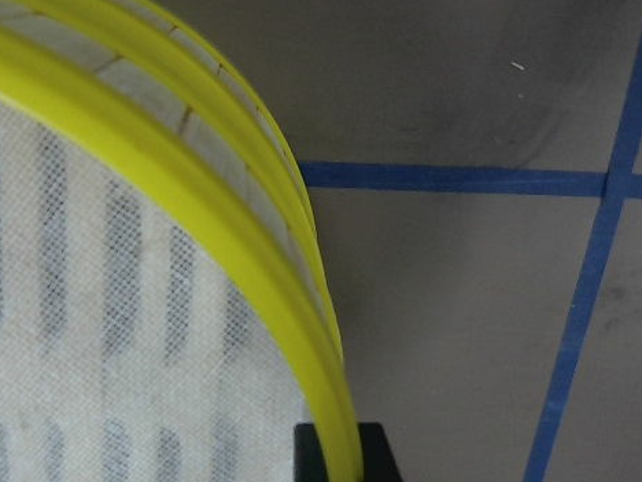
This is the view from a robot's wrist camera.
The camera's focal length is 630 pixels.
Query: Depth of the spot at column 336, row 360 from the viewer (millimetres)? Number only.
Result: 120
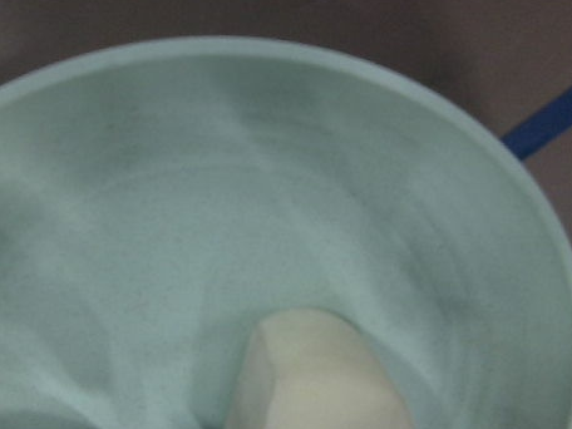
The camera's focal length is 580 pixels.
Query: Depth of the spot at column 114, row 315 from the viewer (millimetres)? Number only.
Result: 150
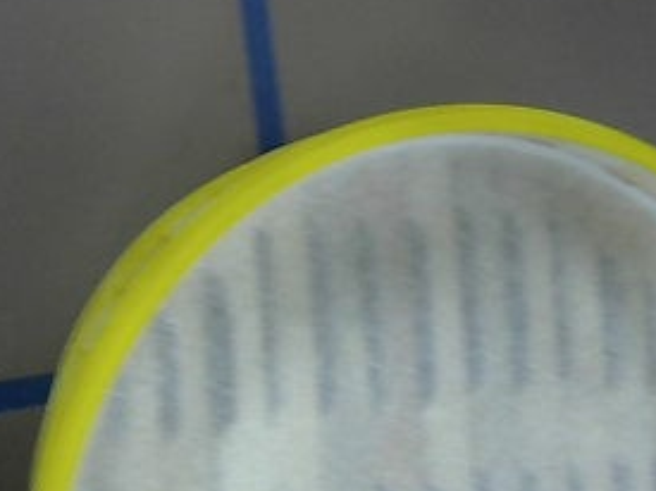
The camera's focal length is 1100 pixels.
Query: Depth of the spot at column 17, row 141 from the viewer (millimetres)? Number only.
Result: 362
